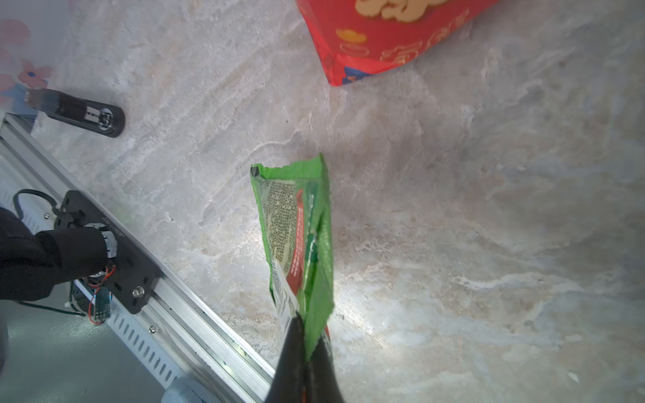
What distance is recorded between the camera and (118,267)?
0.313 m

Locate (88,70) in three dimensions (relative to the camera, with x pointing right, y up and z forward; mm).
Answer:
(-328, 188, 342)

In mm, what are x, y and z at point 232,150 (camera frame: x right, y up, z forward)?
(-87, 58, 273)

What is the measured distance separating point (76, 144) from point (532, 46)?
0.571 meters

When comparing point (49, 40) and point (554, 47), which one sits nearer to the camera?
point (554, 47)

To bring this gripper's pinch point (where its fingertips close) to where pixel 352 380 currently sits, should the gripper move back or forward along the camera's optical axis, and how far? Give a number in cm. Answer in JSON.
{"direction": "back", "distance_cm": 3.3}

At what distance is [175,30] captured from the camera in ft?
0.970

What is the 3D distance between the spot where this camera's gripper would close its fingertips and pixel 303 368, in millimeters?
24

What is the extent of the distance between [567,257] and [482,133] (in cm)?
11.7

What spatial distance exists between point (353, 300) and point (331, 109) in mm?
189

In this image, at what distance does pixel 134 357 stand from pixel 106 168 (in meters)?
0.257

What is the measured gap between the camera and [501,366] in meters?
0.201

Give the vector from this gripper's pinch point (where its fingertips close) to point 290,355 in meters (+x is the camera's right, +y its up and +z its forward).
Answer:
(-0.004, 0.005, -0.024)

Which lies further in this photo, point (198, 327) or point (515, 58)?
point (198, 327)

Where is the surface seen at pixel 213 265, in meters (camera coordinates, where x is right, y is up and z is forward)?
(-0.114, -0.074, 0.282)

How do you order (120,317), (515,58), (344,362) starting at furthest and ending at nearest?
(120,317)
(515,58)
(344,362)

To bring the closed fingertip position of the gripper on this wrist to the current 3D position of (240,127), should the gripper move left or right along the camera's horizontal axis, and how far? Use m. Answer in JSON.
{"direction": "left", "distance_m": 0.076}

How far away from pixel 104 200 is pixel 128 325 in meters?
0.174

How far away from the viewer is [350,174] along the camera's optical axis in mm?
234

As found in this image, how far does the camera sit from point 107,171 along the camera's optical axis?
332 mm

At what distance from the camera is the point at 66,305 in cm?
34.4

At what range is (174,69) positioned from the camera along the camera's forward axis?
29.6 cm

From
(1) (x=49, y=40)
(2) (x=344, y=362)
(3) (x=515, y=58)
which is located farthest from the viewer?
(1) (x=49, y=40)

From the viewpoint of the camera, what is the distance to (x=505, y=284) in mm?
199

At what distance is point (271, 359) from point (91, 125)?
37.1 centimetres

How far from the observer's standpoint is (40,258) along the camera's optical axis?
0.233 meters
